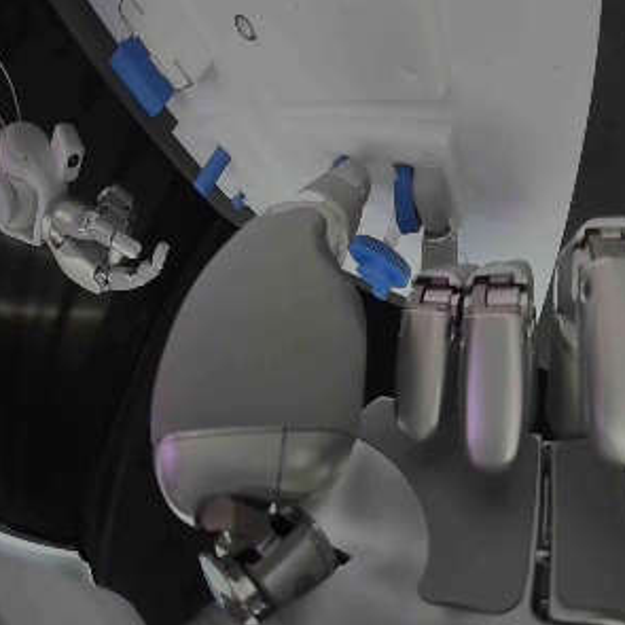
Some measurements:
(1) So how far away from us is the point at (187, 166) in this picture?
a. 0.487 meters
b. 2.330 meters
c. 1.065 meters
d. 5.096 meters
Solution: a.
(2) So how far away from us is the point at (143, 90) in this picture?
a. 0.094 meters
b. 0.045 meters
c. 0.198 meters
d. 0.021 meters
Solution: c.
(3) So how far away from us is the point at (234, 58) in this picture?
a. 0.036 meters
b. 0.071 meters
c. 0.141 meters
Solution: c.
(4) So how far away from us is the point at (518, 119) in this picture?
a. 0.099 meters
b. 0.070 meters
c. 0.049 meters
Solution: b.
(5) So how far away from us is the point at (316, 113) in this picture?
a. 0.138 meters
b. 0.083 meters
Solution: a.
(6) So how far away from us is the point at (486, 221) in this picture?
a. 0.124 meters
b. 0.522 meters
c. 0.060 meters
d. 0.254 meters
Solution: a.
